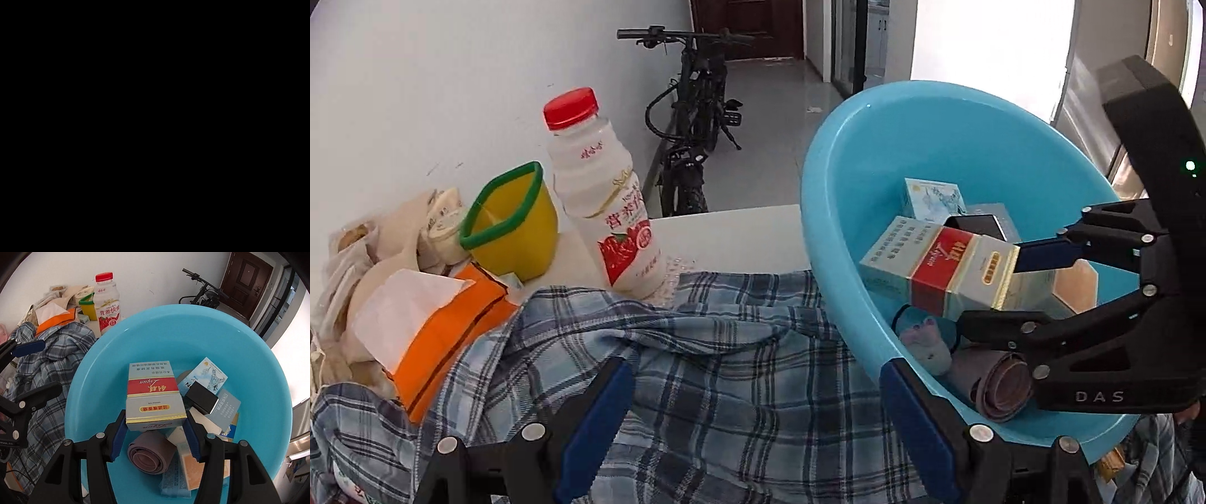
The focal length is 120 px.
Question: distance the light blue plastic basin at (x=120, y=345) and the tower drawing at (x=210, y=372)
Measure in centimetres.
Answer: 15.0 cm

Question: Say whether the light blue plastic basin at (x=120, y=345) sits closer to the lens than the tower drawing at (x=210, y=372) does. Yes or no?
Answer: yes

Question: I'd like the distance from the camera to the small black box at (x=201, y=400). Measure in centimetres.
Answer: 14.1 cm

Question: From the camera, how far is the spot at (x=209, y=294), in centimetres?
Answer: 100.8 cm

